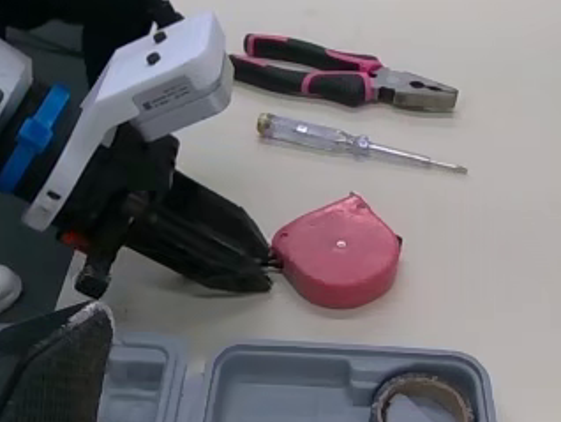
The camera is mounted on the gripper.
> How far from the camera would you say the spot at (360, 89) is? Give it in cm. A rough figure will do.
About 48cm.
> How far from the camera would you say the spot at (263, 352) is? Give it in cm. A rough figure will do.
About 29cm.
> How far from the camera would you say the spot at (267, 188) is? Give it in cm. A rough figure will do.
About 43cm.
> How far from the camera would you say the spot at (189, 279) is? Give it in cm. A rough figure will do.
About 37cm.
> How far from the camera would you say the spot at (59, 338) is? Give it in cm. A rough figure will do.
About 8cm.
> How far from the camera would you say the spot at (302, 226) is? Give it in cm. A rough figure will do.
About 37cm.
